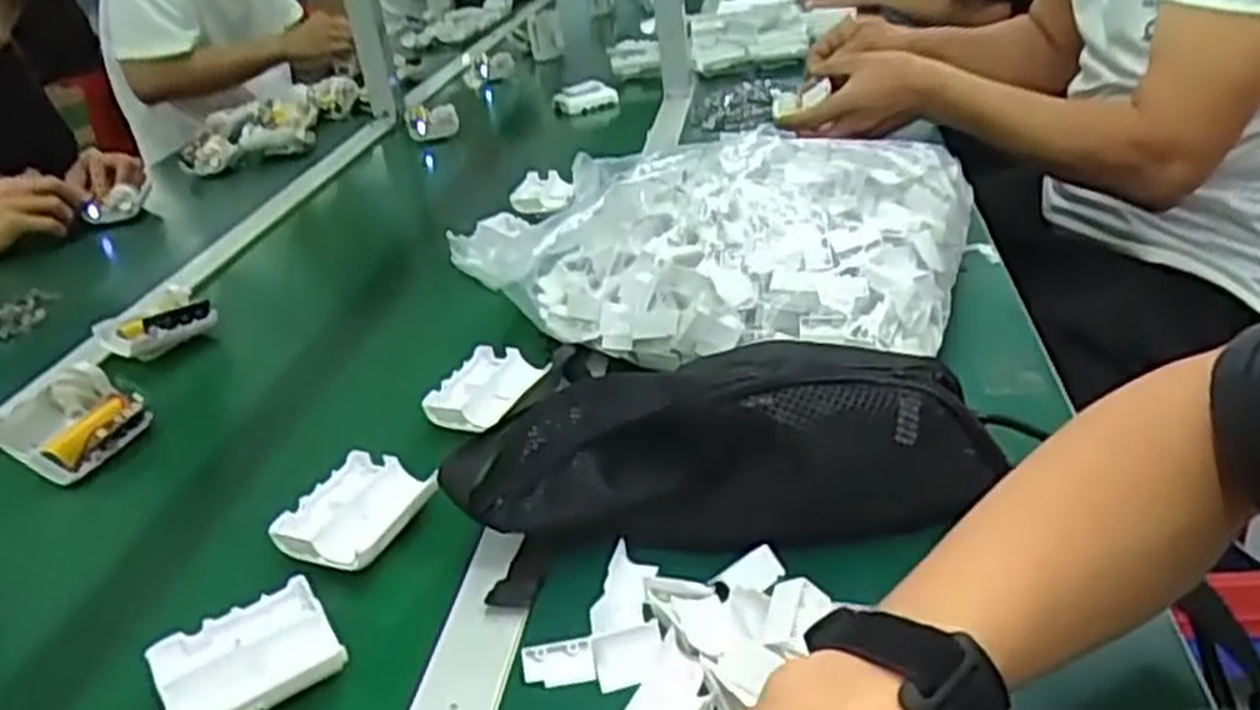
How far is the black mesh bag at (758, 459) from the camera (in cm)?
50.4
